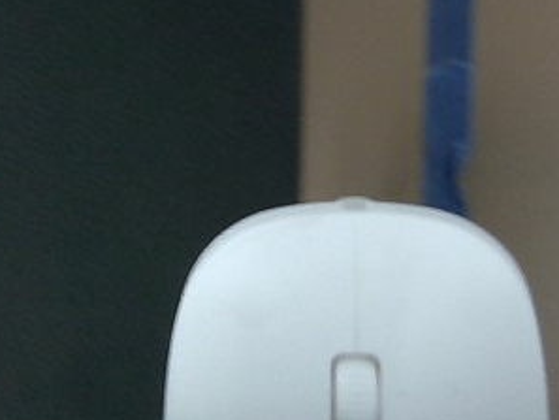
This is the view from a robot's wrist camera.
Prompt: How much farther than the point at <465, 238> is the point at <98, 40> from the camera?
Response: approximately 5.1 centimeters

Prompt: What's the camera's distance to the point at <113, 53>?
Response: approximately 18.3 centimeters

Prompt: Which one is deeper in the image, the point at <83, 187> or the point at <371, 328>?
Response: the point at <83, 187>

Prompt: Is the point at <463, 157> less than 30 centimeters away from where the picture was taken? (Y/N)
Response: Y

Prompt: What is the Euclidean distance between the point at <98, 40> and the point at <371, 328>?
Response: approximately 9.0 centimeters

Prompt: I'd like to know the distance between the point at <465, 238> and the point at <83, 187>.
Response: approximately 8.9 centimeters

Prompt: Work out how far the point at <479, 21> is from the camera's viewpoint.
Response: approximately 18.4 centimeters

